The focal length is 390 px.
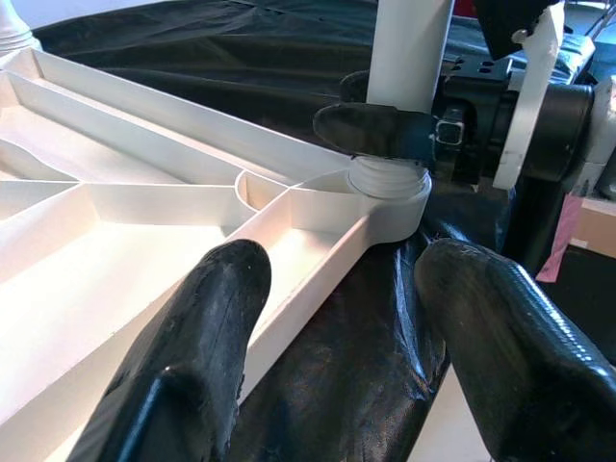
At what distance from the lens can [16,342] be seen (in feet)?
0.57

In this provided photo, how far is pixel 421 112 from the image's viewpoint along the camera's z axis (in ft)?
0.66

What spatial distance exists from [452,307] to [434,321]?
13 millimetres

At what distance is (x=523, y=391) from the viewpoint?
0.06 meters

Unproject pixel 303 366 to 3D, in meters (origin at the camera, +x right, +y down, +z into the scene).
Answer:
(-0.004, 0.063, 0.183)

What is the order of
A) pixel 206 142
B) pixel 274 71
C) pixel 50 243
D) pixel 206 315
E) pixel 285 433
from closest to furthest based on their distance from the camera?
1. pixel 206 315
2. pixel 285 433
3. pixel 50 243
4. pixel 206 142
5. pixel 274 71

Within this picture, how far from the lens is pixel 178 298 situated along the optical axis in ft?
0.23

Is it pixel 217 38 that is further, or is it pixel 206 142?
pixel 217 38

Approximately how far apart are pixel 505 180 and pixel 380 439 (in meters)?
0.13

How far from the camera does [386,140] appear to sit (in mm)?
198

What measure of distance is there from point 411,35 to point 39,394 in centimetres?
20.8

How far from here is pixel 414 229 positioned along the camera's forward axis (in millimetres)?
244

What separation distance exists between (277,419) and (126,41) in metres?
0.52

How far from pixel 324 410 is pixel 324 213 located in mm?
109

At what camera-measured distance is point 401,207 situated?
0.22 meters

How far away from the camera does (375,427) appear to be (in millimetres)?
163

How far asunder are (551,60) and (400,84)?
66 mm

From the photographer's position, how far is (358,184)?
22.7 centimetres

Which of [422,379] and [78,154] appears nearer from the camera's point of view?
[422,379]

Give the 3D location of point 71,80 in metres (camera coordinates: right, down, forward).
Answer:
(-0.226, -0.142, 0.363)

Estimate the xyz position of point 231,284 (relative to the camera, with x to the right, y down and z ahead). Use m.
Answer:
(-0.016, 0.010, 0.076)

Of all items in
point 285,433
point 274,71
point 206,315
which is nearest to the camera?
point 206,315

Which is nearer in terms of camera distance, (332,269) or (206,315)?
(206,315)
